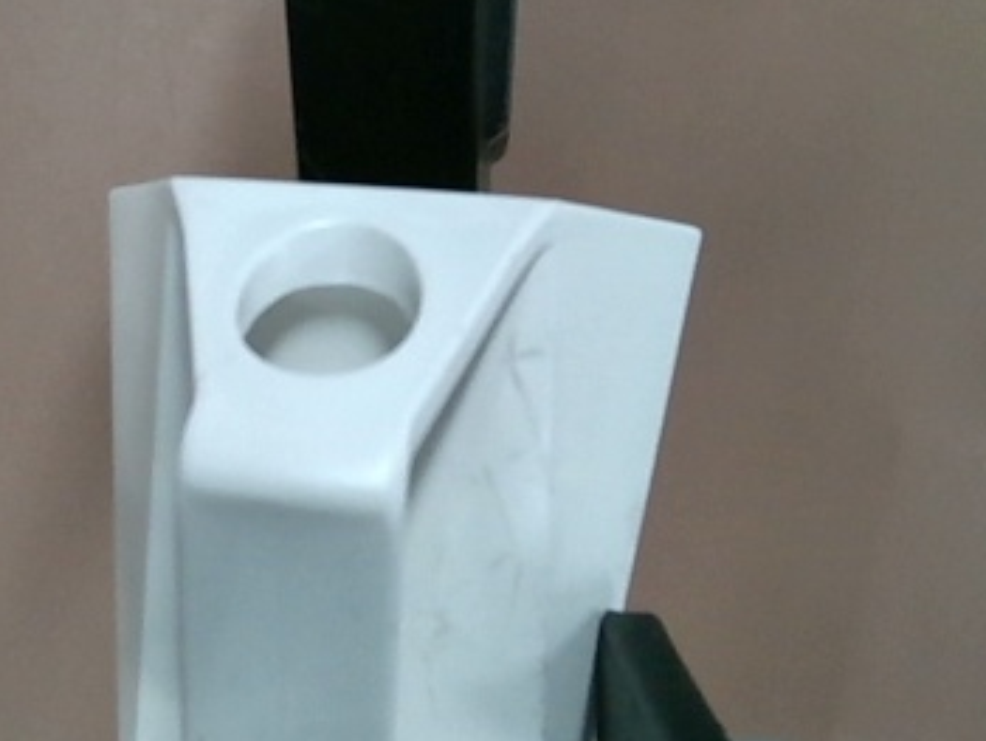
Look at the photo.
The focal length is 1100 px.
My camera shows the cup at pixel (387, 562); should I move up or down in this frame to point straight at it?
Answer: up
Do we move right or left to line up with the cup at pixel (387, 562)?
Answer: right
